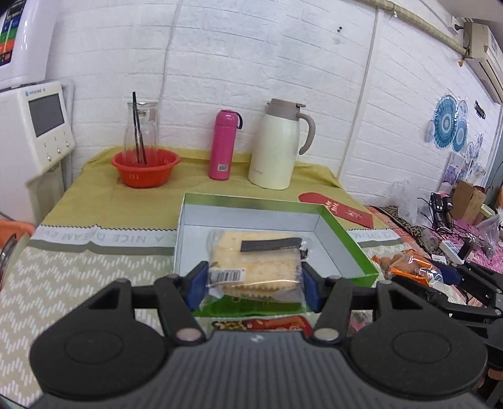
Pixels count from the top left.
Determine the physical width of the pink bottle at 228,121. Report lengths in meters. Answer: 0.061 meters
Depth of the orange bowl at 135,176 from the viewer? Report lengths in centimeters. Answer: 49.5 centimeters
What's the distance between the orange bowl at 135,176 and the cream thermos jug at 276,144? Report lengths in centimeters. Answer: 38.2 centimeters
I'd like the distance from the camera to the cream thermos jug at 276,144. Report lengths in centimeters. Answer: 63.3 centimeters
